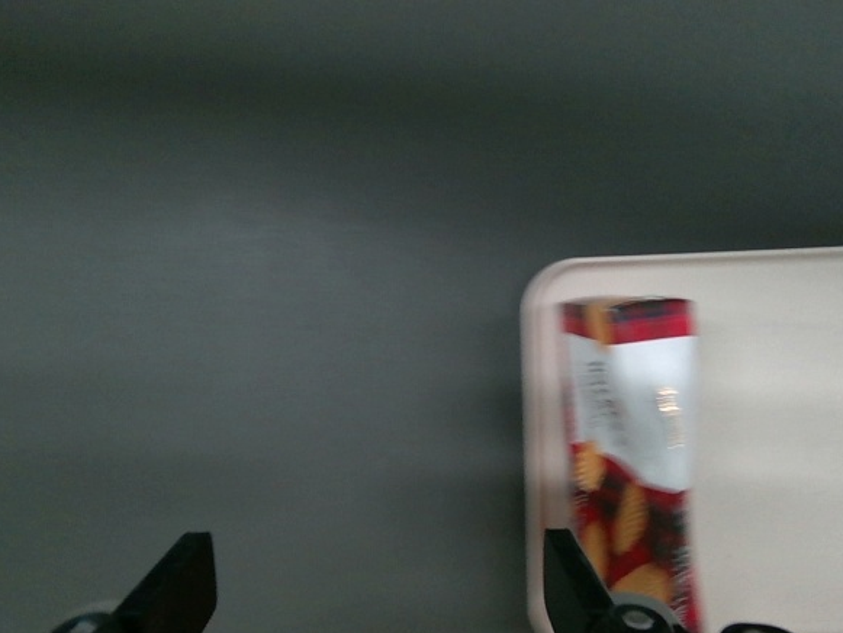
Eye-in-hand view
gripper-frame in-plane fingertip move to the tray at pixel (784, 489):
Right by 260mm, down by 72mm.
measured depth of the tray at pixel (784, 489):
374mm.
